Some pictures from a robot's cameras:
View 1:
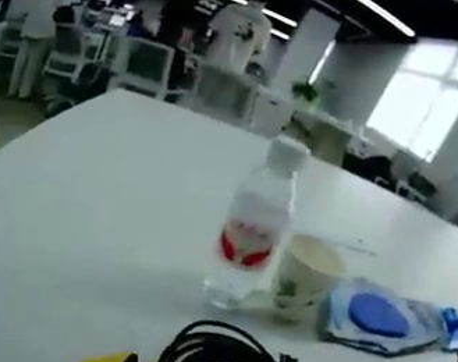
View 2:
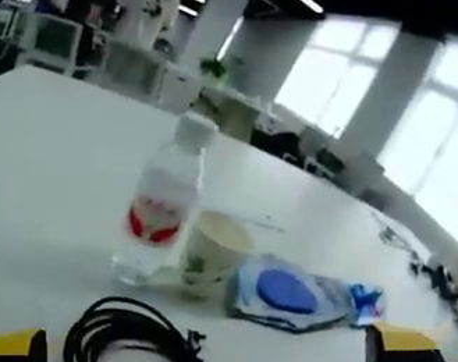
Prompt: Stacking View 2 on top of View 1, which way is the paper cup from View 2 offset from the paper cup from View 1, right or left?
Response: left

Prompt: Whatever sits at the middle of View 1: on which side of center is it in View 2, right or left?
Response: left

